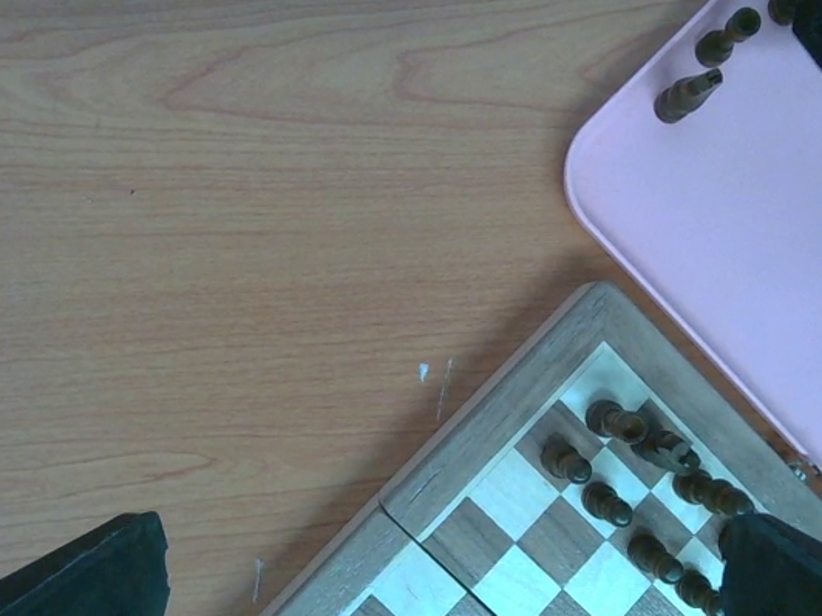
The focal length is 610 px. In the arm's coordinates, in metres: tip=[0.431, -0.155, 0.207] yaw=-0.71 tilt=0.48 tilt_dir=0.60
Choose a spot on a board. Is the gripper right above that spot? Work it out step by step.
Board: pixel (482, 522)
Where the gripper would land: (391, 418)
Offset right in the image ≈ 0.039 m
Offset up in the image ≈ -0.044 m
Image right, in the arm's axes = (cos(yaw), sin(yaw)) = (cos(-0.71), sin(-0.71)) = (0.758, -0.652)
Image up, in the arm's axes = (-sin(yaw), cos(yaw)) = (0.652, 0.758)
Move = offset right × image right + offset up × image up = 0.039 × (0.758, -0.652) + (-0.044) × (0.652, 0.758) = (0.001, -0.059) m
Target = tip + move = (0.431, -0.155) + (0.001, -0.059) = (0.432, -0.214) m
Length of the move = √(0.001² + (-0.059)²) = 0.059 m
Lined up (within 0.02 m)? 0.059 ≥ 0.02, so no
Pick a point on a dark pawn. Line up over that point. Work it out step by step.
Dark pawn: pixel (648, 553)
Where the gripper would land: (391, 418)
Offset right in the image ≈ 0.111 m
Offset up in the image ≈ -0.059 m
Image right, in the arm's axes = (cos(yaw), sin(yaw)) = (cos(-0.71), sin(-0.71)) = (0.758, -0.652)
Image up, in the arm's axes = (-sin(yaw), cos(yaw)) = (0.652, 0.758)
Move = offset right × image right + offset up × image up = 0.111 × (0.758, -0.652) + (-0.059) × (0.652, 0.758) = (0.046, -0.117) m
Target = tip + move = (0.431, -0.155) + (0.046, -0.117) = (0.477, -0.272) m
Length of the move = √(0.046² + (-0.117)²) = 0.126 m
Lined up before moving (within 0.02 m)? 0.126 ≥ 0.02, so no
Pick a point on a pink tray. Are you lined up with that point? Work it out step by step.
Pink tray: pixel (784, 241)
Where the gripper would land: (391, 418)
Offset right in the image ≈ 0.200 m
Offset up in the image ≈ 0.086 m
Image right, in the arm's axes = (cos(yaw), sin(yaw)) = (cos(-0.71), sin(-0.71)) = (0.758, -0.652)
Image up, in the arm's axes = (-sin(yaw), cos(yaw)) = (0.652, 0.758)
Move = offset right × image right + offset up × image up = 0.200 × (0.758, -0.652) + 0.086 × (0.652, 0.758) = (0.208, -0.065) m
Target = tip + move = (0.431, -0.155) + (0.208, -0.065) = (0.639, -0.220) m
Length of the move = √(0.208² + (-0.065)²) = 0.218 m
Lined up (within 0.02 m)? 0.218 ≥ 0.02, so no
